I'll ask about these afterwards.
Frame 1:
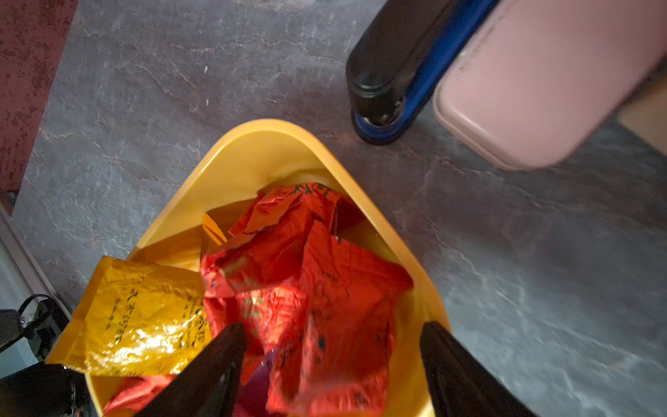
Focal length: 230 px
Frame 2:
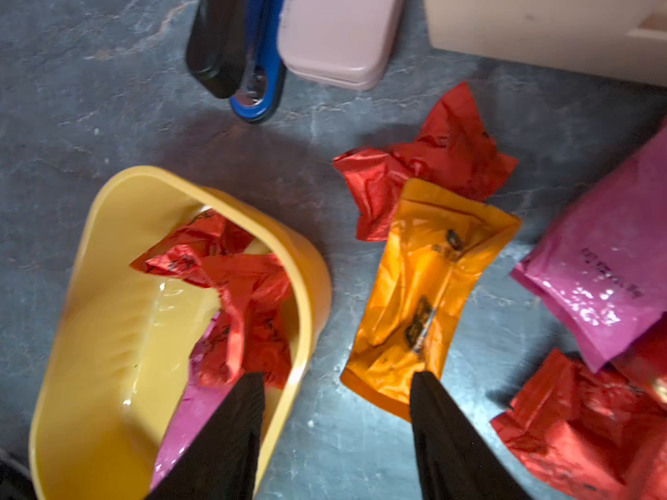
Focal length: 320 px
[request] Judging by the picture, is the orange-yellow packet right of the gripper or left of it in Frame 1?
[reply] left
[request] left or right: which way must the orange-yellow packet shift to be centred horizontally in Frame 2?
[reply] left
